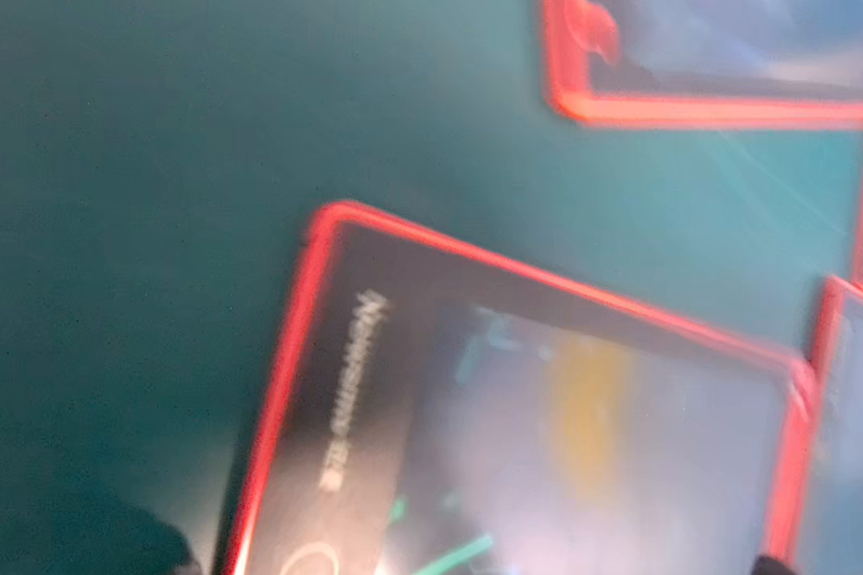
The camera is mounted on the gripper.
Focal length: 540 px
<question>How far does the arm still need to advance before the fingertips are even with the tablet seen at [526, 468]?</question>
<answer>Approx. 36 millimeters</answer>
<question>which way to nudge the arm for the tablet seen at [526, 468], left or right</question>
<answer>Right</answer>
